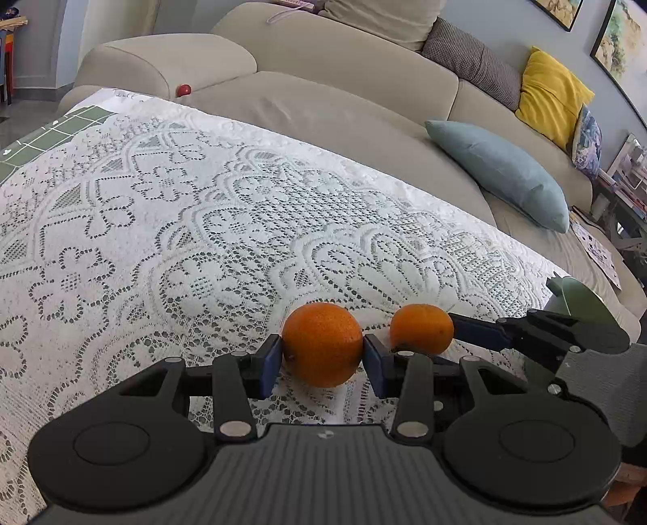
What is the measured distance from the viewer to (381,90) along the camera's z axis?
96.0cm

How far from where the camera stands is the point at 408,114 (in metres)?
0.99

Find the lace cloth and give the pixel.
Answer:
(162, 242)

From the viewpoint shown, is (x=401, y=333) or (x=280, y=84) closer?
(x=401, y=333)

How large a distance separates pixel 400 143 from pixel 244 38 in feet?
2.63

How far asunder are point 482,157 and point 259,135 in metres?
0.53

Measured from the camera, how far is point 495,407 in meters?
0.06

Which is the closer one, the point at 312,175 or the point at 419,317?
the point at 419,317

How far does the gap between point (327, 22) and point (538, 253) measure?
1071 mm

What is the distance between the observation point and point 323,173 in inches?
14.62

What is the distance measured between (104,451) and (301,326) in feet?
0.34

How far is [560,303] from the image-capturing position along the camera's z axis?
0.20 meters

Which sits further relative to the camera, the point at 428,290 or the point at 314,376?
the point at 428,290

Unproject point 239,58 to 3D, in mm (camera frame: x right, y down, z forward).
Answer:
(-276, -683, 771)

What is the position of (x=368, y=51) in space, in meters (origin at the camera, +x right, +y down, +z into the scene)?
(0.162, -0.817, 0.903)

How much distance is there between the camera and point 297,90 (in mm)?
666

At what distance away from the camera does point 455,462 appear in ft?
0.16

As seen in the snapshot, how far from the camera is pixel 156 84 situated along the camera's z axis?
18.05 inches
